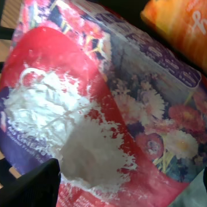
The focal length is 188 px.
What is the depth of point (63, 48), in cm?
10.2
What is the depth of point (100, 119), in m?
0.099
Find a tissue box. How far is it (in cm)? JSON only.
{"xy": [117, 103], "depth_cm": 9.6}
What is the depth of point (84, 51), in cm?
9.7
